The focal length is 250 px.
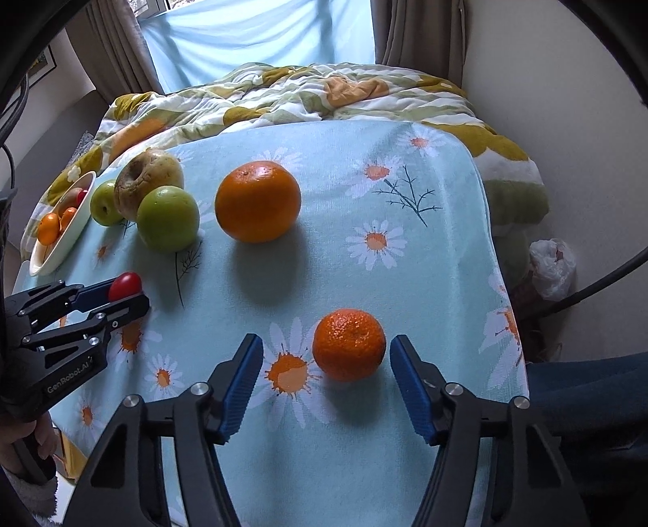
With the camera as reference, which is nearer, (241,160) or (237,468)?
(237,468)

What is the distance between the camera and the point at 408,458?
0.333 feet

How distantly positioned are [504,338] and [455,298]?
57 millimetres

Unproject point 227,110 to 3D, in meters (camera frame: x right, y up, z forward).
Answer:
(-0.288, 0.496, 0.578)

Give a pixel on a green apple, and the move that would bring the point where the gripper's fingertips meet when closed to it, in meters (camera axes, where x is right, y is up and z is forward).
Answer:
[168, 219], offset (-0.109, 0.077, 0.016)

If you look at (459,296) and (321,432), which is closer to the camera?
(321,432)

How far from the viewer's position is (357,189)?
19.0cm

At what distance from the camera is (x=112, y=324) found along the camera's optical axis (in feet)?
0.395

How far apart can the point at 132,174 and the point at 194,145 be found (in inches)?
5.31

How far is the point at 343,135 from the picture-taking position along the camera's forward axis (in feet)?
0.757

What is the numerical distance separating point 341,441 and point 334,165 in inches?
8.30

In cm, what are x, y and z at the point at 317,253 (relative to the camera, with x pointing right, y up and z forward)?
(-0.5, 1.6, 16.6)

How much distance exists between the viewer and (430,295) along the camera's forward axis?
0.144 meters

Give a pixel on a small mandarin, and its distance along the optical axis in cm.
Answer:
[349,345], 10.8 cm

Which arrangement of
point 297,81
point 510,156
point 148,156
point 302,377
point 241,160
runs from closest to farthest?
point 302,377, point 148,156, point 241,160, point 510,156, point 297,81

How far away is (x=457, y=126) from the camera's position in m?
0.376

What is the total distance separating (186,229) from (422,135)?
0.810 ft

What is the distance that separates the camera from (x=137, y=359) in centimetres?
14.0

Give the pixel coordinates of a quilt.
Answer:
[284, 97]

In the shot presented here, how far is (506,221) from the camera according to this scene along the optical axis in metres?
0.339
